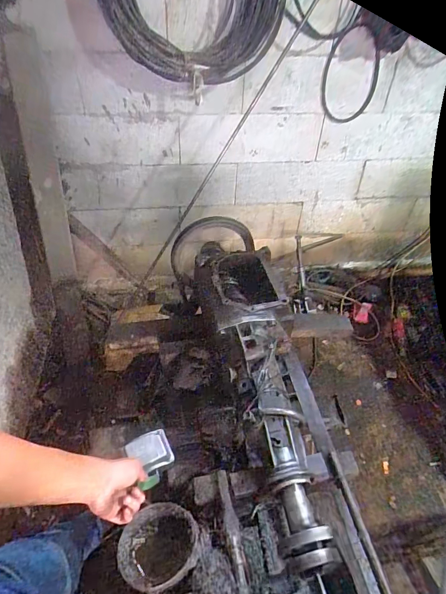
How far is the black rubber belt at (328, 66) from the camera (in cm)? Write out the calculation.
Edges: (361, 22), (340, 124)
True size ~ 38.8 cm
Size in pixels = sqrt((361 - 340)**2 + (124 - 22)**2) = 104 px
Focal length ~ 370 px
Distance = focal length * true size / size in pixels = 370 * 38.8 / 104 = 138.0 cm
